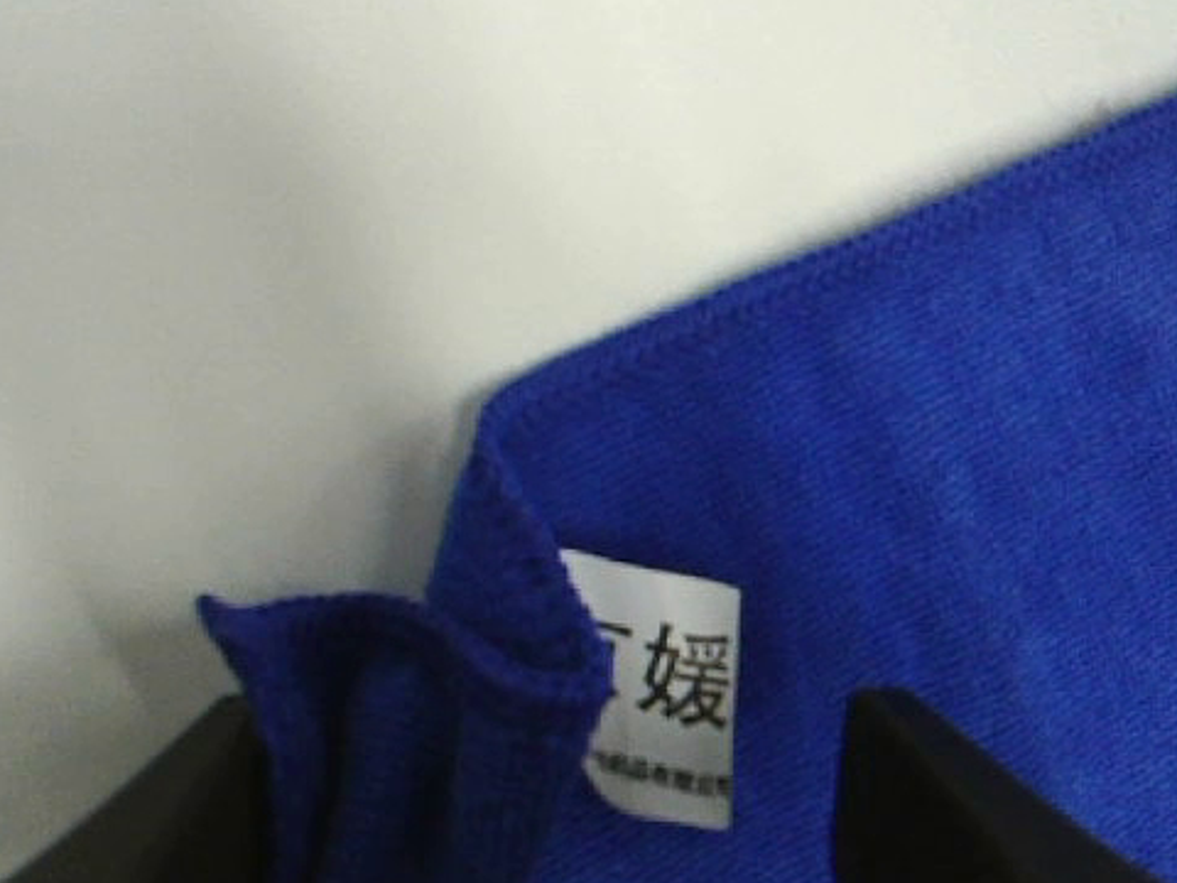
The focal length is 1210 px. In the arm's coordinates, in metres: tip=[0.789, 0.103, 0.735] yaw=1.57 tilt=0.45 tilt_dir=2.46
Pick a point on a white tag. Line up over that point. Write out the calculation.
White tag: at (665, 692)
Where the gripper would land: (549, 778)
Gap right in the picture ≈ 0.013 m
Gap up in the picture ≈ 0.008 m
Picture right, in the arm's axes = (cos(yaw), sin(yaw)) = (cos(1.57), sin(1.57)) = (0.001, 1.000)
Picture up, in the arm's axes = (-sin(yaw), cos(yaw)) = (-1.000, 0.001)
Move = gap right × picture right + gap up × picture up = 0.013 × (0.001, 1.000) + 0.008 × (-1.000, 0.001) = (-0.008, 0.013) m
New position = tip + move = (0.789, 0.103) + (-0.008, 0.013) = (0.781, 0.116) m
Length of the move = √((-0.008)² + 0.013²) = 0.015 m
Lined up before moving (within 0.02 m)? 0.015 < 0.02, so yes
